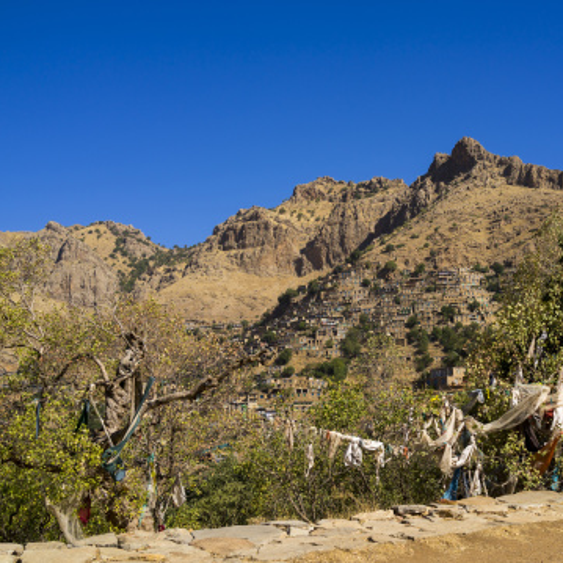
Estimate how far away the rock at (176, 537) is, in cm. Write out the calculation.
Endpoints: (164, 533), (193, 537)
True size ≈ 39.1 cm
Apparent size = sqrt((193 - 164)^2 + (537 - 533)^2) = 29 px
Focal length ≈ 620 px
Distance from the camera = focal length * true size / apparent size = 620 * 39.1 / 29 = 835.9 cm
